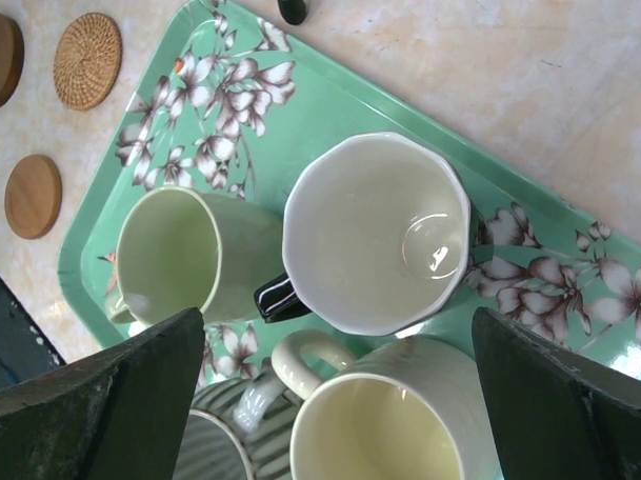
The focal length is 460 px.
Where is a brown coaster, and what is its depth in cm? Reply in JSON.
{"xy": [35, 179], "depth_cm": 47.6}
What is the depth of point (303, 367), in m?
0.244
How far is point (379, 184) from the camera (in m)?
0.219
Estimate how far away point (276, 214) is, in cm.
34.1
